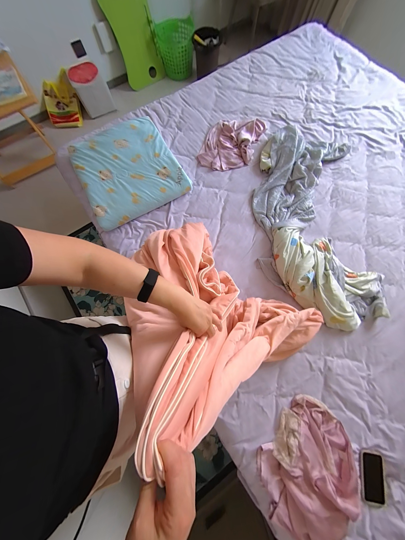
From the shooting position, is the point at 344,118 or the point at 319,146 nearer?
the point at 319,146

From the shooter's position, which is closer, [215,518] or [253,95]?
[215,518]

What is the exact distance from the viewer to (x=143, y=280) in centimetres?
35.4

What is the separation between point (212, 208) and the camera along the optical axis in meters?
0.89

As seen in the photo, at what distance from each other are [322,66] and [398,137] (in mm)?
707

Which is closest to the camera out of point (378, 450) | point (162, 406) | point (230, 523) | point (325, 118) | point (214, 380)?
point (162, 406)

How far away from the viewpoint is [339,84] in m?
1.14

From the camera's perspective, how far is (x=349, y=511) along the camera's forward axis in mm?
560

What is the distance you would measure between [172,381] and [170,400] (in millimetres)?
30

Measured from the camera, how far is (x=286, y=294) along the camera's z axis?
2.554ft

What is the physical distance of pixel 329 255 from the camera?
0.77m

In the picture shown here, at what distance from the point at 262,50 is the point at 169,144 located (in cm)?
106.9

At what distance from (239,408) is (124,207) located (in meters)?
0.94

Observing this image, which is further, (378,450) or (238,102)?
(238,102)

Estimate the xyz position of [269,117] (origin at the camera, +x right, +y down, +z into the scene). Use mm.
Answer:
(408, -924, 1085)

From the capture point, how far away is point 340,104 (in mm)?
1102

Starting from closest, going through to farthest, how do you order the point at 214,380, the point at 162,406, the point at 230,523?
the point at 162,406 → the point at 214,380 → the point at 230,523

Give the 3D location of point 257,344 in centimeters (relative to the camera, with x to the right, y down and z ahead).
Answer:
(18.3, 24.9, 59.9)

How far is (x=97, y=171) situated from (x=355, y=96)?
1.58 meters

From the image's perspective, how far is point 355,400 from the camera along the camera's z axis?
0.68m

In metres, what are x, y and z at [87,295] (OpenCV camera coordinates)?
(-0.823, 0.180, 1.288)

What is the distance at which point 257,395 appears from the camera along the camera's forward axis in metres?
0.69

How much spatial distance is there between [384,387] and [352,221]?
0.72 metres
